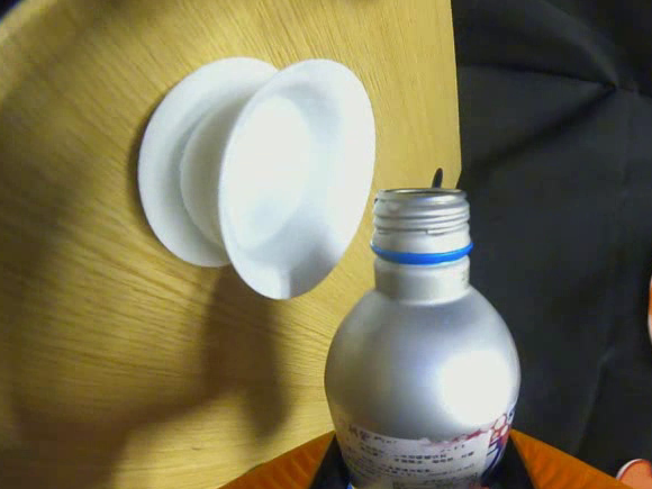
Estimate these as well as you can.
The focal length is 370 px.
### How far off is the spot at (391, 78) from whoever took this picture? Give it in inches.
The camera is 10.3 in from the spot at (391, 78).

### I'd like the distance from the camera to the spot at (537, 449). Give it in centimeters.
I'd estimate 9.0 cm.

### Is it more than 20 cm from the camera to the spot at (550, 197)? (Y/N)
Y.

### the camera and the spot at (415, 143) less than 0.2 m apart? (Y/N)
N.

